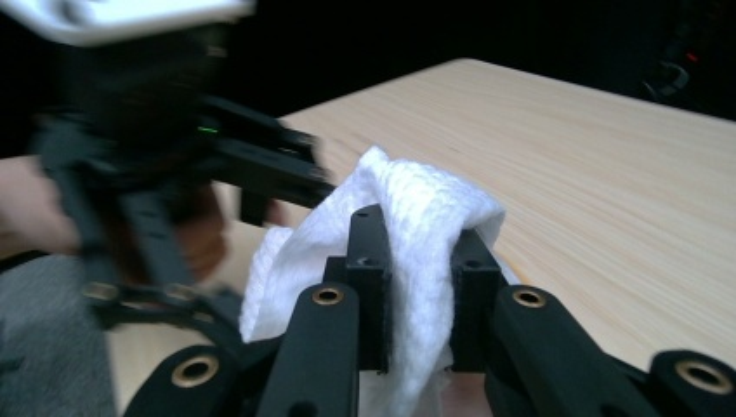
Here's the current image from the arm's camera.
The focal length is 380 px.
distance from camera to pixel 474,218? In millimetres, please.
About 88 millimetres.
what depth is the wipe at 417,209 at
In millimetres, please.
About 87 millimetres.
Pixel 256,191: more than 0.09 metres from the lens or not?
Yes.
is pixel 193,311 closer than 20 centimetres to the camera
Yes.
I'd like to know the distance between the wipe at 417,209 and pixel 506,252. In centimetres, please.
About 21.6 centimetres.
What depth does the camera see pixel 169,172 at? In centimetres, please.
About 15.3 centimetres.
